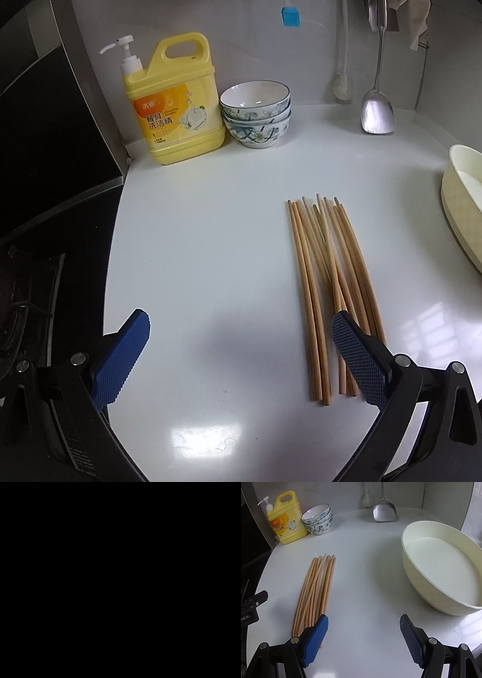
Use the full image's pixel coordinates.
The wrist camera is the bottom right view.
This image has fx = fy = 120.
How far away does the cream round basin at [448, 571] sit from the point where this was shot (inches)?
9.5
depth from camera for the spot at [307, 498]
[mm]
374
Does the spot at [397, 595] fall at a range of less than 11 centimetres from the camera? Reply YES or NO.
NO.
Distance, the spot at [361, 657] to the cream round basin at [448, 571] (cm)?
28.3
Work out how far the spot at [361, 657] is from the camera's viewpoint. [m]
0.180
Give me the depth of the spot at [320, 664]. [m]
0.175
